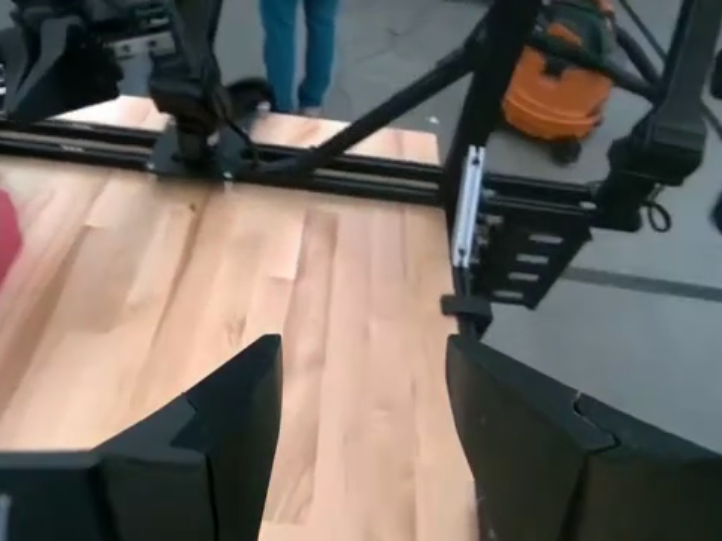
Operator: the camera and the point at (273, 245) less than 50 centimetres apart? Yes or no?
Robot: No.
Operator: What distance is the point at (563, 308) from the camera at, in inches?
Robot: 70.9 inches.
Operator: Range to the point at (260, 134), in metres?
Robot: 0.785 metres.
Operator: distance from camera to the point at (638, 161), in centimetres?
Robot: 67.7 centimetres.
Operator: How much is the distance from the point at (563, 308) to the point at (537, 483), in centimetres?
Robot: 186.8 centimetres.
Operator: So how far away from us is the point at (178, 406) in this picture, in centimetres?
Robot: 7.0 centimetres.
